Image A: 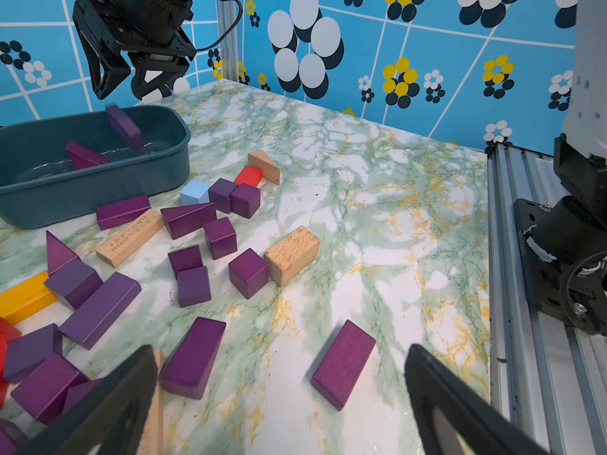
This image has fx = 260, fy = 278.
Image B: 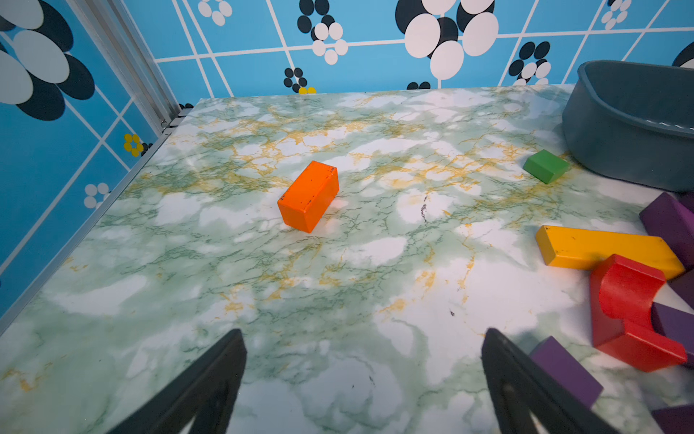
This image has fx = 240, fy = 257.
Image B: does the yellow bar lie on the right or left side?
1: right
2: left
1
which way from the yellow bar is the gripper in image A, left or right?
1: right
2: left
1
